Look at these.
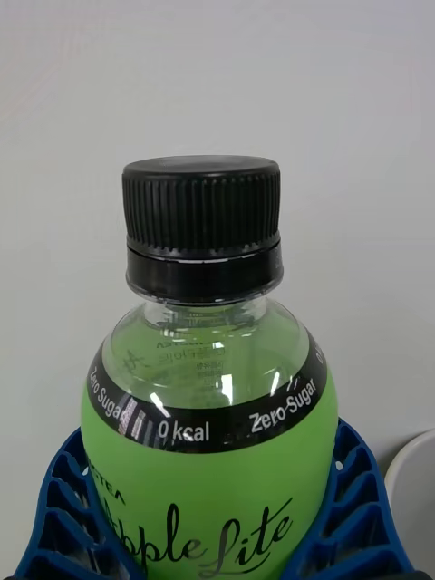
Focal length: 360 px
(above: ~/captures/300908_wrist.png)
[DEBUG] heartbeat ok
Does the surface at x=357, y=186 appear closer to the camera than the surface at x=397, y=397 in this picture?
yes

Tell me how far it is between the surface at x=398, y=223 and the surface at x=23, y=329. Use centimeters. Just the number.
23.3

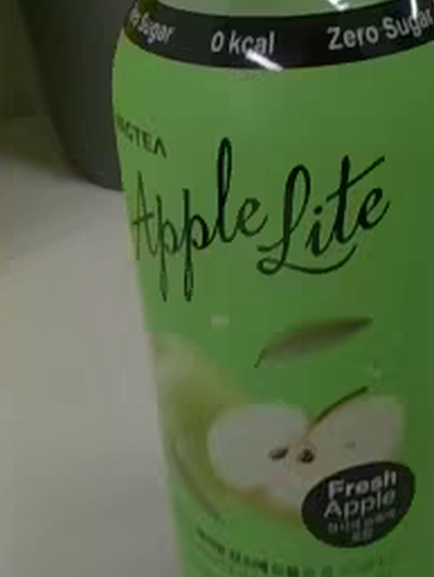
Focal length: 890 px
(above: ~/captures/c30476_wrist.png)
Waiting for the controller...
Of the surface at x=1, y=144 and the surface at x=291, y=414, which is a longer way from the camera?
surface at x=1, y=144

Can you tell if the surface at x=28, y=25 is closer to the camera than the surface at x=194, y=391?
no

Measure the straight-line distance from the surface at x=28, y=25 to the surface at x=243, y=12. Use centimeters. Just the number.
32.8

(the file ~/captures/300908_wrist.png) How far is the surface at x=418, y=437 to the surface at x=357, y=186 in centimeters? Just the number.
21.1

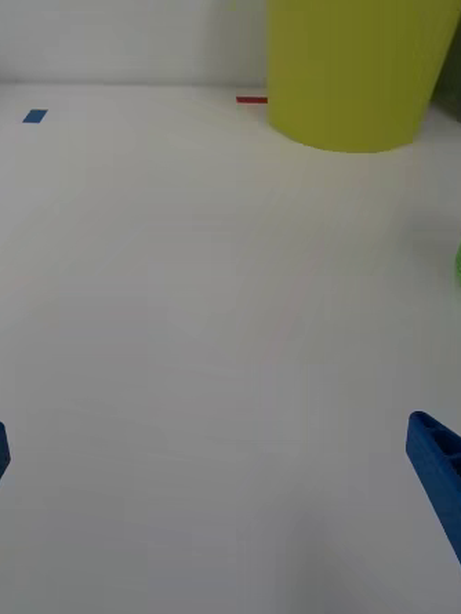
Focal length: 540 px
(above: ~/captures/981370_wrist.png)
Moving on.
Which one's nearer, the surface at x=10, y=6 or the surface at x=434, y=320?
surface at x=434, y=320

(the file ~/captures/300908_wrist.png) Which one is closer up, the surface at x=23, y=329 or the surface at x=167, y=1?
surface at x=167, y=1

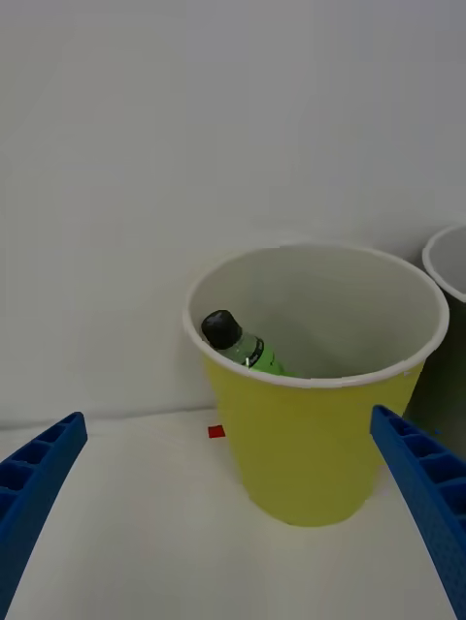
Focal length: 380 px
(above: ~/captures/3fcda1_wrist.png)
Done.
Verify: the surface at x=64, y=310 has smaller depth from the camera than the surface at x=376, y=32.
no

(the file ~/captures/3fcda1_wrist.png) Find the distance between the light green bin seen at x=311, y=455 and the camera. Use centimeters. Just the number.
30.2

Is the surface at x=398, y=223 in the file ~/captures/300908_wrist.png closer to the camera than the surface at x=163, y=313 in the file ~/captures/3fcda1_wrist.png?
yes

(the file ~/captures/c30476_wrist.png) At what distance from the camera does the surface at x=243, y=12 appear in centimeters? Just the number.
11.8

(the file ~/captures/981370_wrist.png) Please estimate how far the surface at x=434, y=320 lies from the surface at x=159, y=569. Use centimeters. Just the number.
21.8

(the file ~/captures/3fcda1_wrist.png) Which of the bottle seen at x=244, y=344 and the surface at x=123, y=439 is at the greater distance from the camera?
surface at x=123, y=439

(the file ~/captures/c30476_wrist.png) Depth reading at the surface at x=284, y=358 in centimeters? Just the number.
14.1

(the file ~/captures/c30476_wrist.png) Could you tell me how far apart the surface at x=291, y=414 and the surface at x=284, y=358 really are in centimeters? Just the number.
1.2

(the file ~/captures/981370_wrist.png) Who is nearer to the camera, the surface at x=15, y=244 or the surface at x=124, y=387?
surface at x=124, y=387

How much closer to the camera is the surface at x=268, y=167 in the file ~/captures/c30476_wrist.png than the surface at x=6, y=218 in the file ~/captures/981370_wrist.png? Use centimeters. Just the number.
29.6

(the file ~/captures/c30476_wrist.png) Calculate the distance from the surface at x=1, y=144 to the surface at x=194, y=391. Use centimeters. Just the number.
37.1

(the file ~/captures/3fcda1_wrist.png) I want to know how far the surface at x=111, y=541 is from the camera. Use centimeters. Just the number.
38.8

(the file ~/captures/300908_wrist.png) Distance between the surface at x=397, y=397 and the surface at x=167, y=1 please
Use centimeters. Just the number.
29.1

